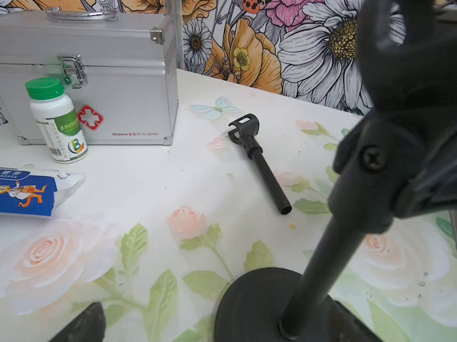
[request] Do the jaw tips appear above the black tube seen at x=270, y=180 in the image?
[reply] no
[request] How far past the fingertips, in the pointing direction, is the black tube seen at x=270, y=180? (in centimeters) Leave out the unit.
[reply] 23
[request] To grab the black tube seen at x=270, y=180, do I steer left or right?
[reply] right
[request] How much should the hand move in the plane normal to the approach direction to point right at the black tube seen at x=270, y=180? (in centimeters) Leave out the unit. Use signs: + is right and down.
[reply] (7, 6)
